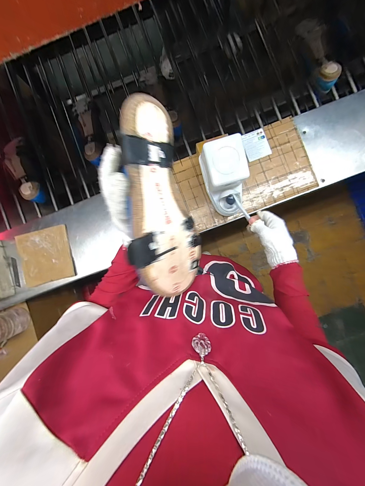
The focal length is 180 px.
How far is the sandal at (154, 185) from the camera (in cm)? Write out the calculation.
Opposite edges: (154, 97), (168, 296)
Real size ~ 23.3 cm
Size in pixels = sqrt((168 - 154)**2 + (296 - 97)**2) = 199 px
Distance from the camera = focal length * real size / size in pixels = 180 * 23.3 / 199 = 21.1 cm
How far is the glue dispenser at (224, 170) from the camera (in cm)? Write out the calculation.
Opposite edges: (216, 138), (236, 214)
Real size ~ 21.3 cm
Size in pixels = sqrt((236 - 216)**2 + (214 - 138)**2) = 79 px
Distance from the camera = focal length * real size / size in pixels = 180 * 21.3 / 79 = 48.5 cm
